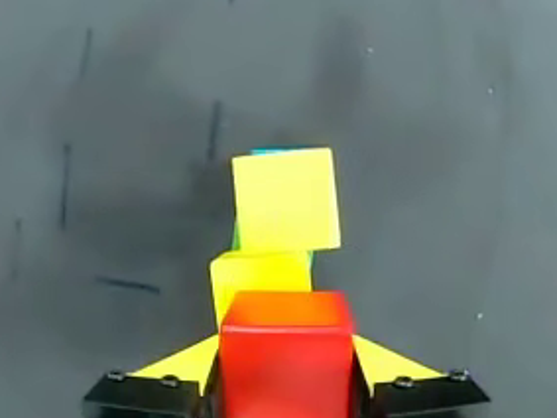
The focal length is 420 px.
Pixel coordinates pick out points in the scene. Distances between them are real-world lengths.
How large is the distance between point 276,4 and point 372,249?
14.4 centimetres

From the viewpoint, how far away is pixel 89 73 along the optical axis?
0.697 feet

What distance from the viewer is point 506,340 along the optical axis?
0.693ft

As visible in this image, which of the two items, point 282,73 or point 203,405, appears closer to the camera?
point 203,405

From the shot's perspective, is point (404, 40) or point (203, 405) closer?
point (203, 405)

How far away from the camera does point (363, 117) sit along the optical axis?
0.696 ft

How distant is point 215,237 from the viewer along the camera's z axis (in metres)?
0.212

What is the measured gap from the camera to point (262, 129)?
212 mm

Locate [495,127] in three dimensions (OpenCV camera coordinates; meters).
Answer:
(0.125, -0.046, 0.212)

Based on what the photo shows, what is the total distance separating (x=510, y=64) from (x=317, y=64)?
12.1cm

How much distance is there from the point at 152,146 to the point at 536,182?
8.70 inches

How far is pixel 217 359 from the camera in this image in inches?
3.93

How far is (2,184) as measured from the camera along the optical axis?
0.695ft

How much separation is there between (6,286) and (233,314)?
18.9cm

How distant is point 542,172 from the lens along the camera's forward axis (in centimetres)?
21.2

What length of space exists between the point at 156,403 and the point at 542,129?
24.6 centimetres

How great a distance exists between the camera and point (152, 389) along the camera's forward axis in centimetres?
8.2

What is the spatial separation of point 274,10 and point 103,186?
0.445ft

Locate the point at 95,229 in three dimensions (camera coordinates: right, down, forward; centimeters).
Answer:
(-10.0, 1.2, 21.2)

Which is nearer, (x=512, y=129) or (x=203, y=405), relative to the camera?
(x=203, y=405)

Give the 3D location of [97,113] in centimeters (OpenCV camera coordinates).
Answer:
(-10.2, -5.2, 21.2)
